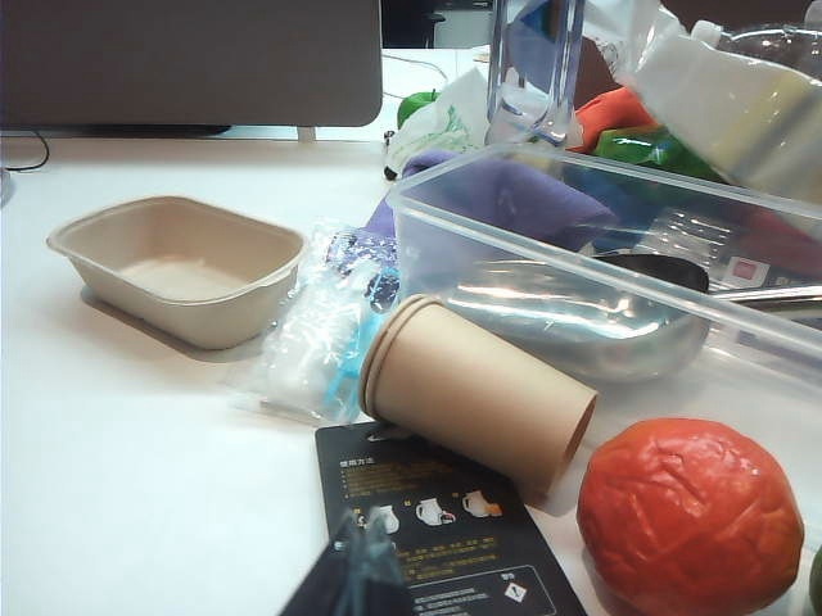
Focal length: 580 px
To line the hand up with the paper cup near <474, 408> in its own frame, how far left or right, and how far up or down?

The sideways and vertical offset from the gripper's axis to the paper cup near <474, 408> is 3.1 centimeters right and 8.6 centimeters down.

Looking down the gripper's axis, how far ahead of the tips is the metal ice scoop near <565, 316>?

18.7 centimeters from the fingertips.

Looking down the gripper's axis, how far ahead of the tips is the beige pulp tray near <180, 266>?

35.2 centimeters from the fingertips.

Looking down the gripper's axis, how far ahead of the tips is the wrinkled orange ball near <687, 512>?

7.4 centimeters from the fingertips.

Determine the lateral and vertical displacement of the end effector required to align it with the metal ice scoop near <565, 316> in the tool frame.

The alignment correction needed for the metal ice scoop near <565, 316> in the gripper's frame is 7.9 centimeters right and 6.4 centimeters down.

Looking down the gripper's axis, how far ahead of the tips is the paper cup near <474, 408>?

14.2 centimeters from the fingertips.

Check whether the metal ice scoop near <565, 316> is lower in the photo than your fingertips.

No.

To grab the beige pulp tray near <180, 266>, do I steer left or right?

The beige pulp tray near <180, 266>? left.

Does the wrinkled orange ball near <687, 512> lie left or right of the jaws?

Easy: right.

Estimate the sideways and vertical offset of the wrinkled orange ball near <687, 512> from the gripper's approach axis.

Move the gripper 9.7 centimeters right and 7.4 centimeters down.

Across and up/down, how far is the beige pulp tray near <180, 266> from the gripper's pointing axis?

Aligning the claw with the beige pulp tray near <180, 266> in the gripper's own frame takes 18.4 centimeters left and 11.4 centimeters down.

